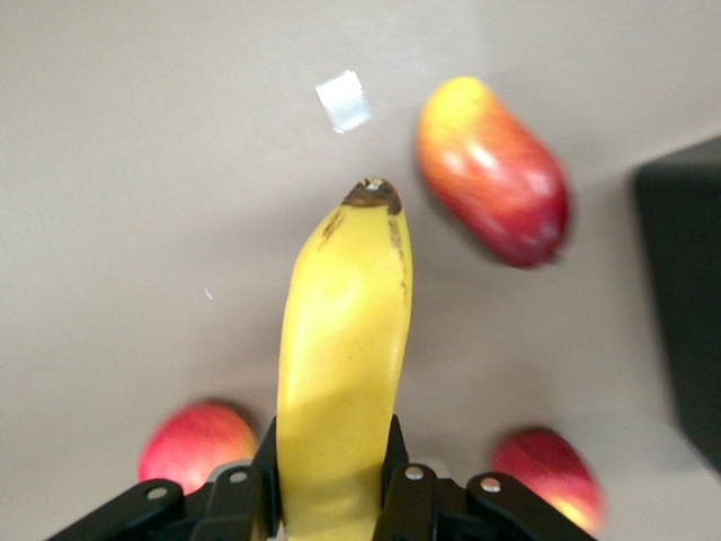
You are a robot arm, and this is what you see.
Question: From where this photo was taken, how far away is the spot at (519, 520)?
Answer: 96 mm

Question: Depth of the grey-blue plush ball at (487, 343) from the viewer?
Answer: not visible

Question: How far is the spot at (527, 356) from where the picture was taken?
Answer: 325 mm

Question: Find a round red fruit. Give the pixel, then the depth in millimeters.
Answer: (198, 445), 288 mm

Question: Give me the range from the camera to the apple at (546, 475).
Answer: 295 mm

